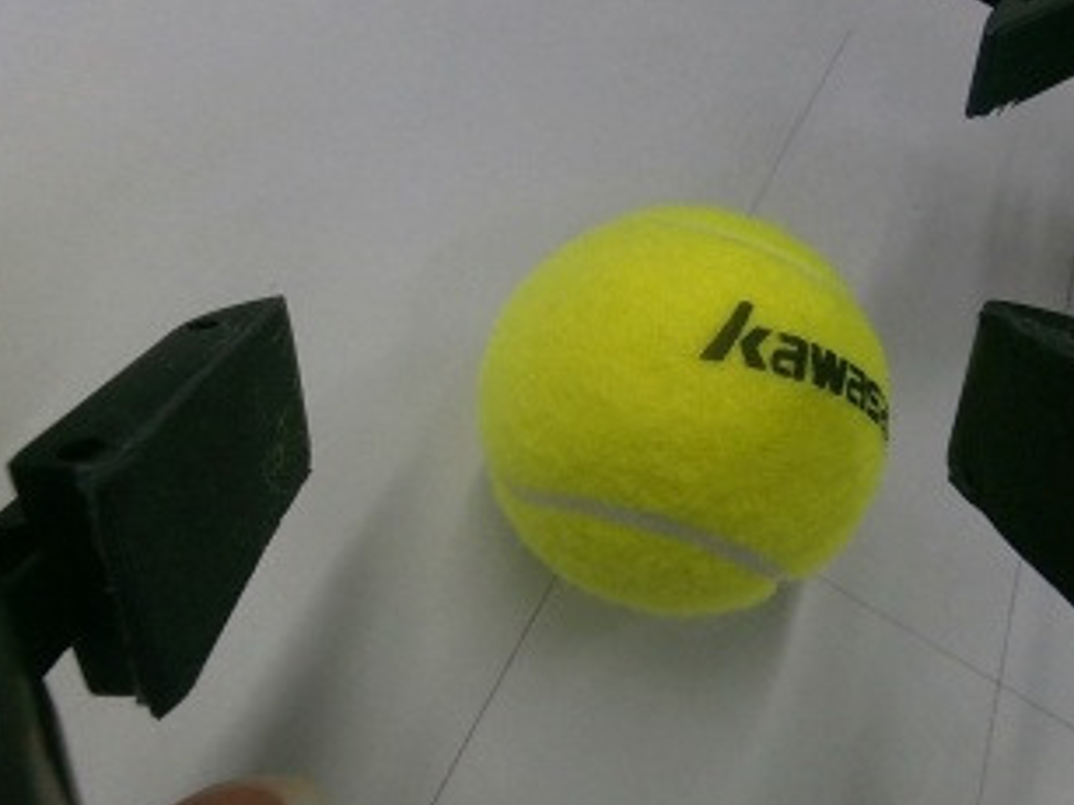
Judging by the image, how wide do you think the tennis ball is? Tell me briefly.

It's about 59 mm across.

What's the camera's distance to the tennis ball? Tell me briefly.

97 mm or so.

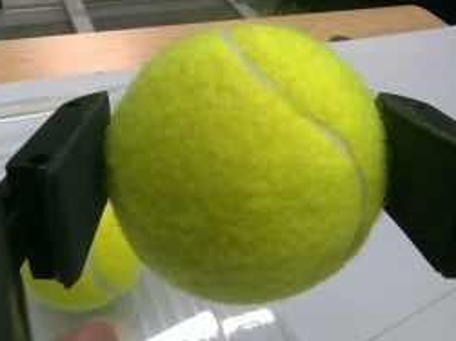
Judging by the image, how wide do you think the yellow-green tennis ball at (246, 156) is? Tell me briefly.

It's about 55 mm across.

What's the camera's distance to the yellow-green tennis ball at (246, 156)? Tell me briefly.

63 mm or so.

